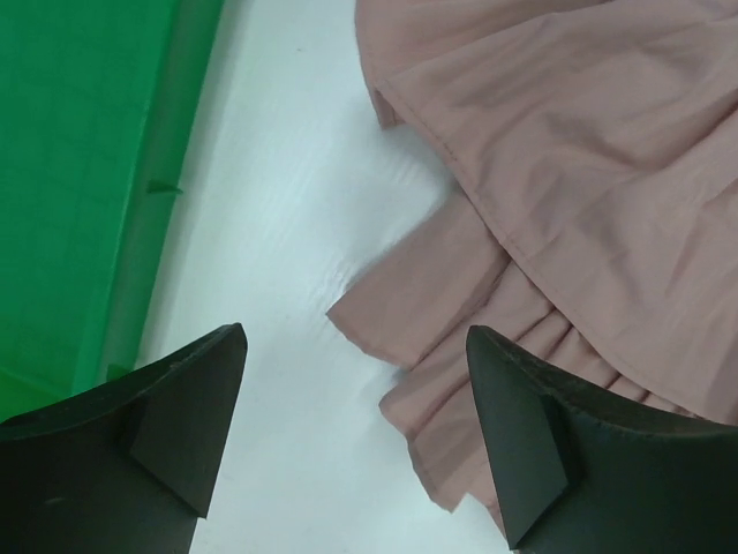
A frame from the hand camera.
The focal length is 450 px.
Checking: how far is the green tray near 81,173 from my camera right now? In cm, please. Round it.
Close to 26 cm.
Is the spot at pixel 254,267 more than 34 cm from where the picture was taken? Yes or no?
no
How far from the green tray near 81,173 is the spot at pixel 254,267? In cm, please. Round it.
Around 12 cm, point to point.
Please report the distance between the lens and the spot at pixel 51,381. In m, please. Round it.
About 0.30 m.
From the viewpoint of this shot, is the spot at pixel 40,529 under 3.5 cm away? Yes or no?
no
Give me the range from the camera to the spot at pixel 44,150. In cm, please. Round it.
26 cm from the camera.
